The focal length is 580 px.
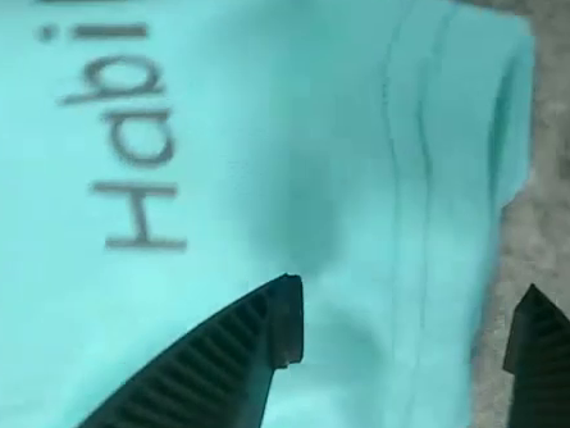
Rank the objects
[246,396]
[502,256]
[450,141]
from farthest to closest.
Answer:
[502,256]
[450,141]
[246,396]

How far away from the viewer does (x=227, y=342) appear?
0.11 metres

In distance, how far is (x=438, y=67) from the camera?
0.12 meters

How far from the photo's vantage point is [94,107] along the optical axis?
0.13 metres

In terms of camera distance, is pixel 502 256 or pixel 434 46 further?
pixel 502 256

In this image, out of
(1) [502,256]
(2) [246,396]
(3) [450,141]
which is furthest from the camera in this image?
(1) [502,256]

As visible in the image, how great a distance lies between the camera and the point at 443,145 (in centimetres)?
12.2

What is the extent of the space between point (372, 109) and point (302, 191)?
0.03 meters

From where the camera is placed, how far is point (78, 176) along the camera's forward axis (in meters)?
0.14

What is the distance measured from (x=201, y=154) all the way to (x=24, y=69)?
0.04m

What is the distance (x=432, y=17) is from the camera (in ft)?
0.37

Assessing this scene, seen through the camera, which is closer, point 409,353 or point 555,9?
point 555,9

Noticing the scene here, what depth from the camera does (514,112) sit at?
12.1 centimetres

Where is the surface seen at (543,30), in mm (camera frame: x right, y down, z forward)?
(54, -39, 116)

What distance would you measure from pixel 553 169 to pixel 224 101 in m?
0.08

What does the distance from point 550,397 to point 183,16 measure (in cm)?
9.8

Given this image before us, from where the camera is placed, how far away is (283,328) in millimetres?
120

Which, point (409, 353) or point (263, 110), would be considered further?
point (409, 353)

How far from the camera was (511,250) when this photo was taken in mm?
146

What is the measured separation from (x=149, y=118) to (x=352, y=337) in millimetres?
78

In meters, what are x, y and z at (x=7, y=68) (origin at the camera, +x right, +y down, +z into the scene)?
(-0.056, -0.030, 0.124)

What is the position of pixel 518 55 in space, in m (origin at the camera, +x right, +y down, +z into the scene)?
(0.049, -0.033, 0.117)
